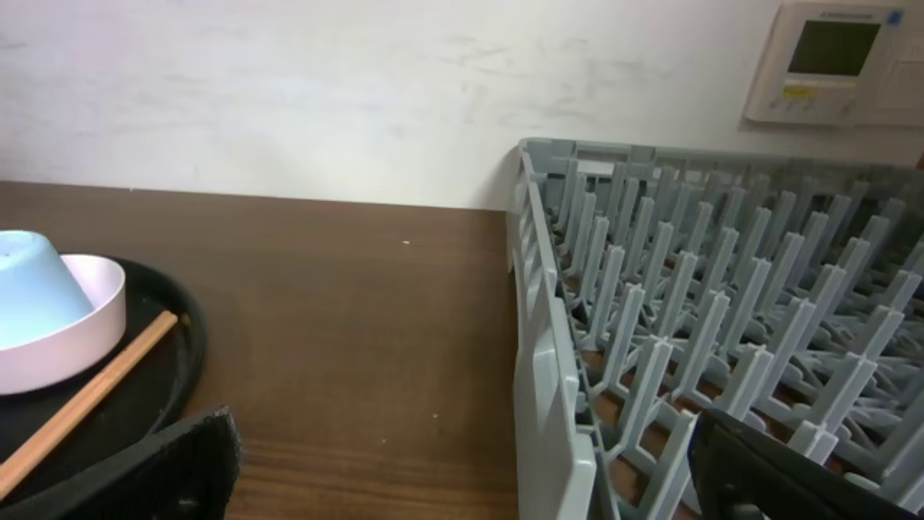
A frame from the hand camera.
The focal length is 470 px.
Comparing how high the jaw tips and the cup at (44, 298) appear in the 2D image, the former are lower.
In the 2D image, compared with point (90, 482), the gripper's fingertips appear higher.
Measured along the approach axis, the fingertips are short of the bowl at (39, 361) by 167 mm.
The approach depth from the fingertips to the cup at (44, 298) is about 188 mm.
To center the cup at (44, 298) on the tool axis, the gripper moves 269 mm to the left and 77 mm down.
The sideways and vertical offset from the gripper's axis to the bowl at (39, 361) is 266 mm to the left and 111 mm down.
